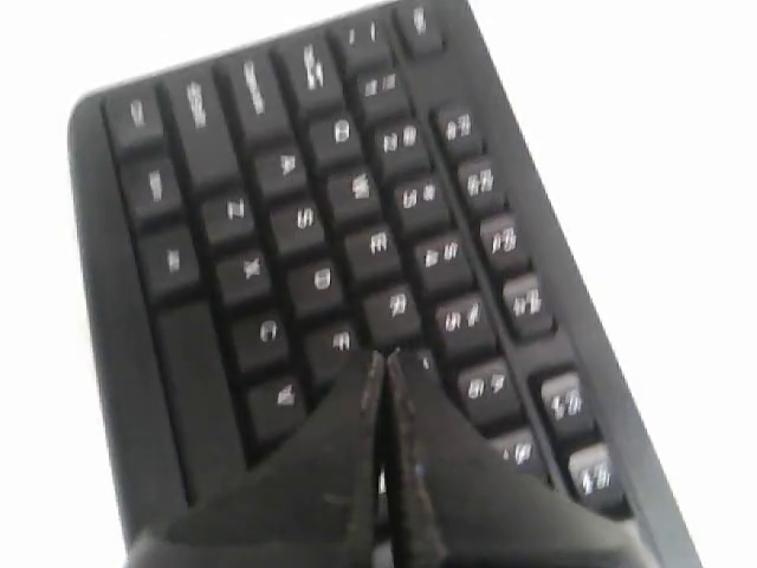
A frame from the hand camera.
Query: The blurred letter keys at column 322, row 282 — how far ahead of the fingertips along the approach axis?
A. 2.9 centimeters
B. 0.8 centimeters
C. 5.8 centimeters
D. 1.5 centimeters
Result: C. 5.8 centimeters
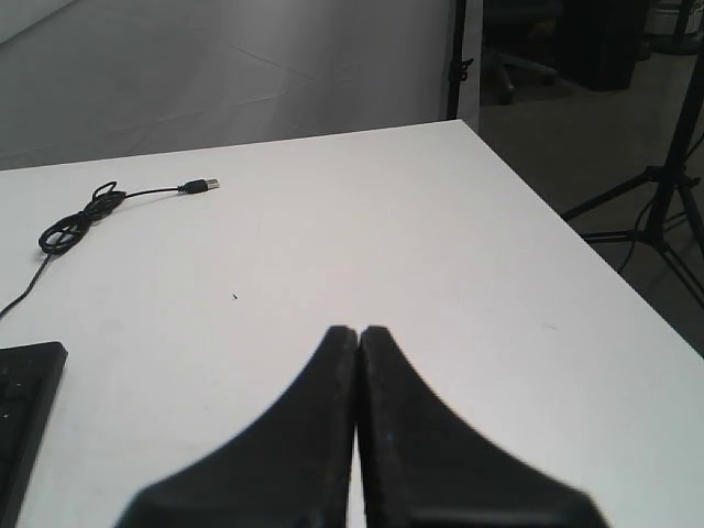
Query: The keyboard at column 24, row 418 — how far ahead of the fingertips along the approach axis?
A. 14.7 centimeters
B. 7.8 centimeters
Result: A. 14.7 centimeters
